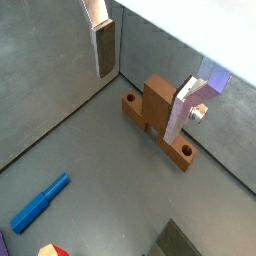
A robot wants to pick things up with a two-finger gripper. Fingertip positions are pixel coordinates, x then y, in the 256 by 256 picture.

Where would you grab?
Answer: [[22, 204], [41, 228]]

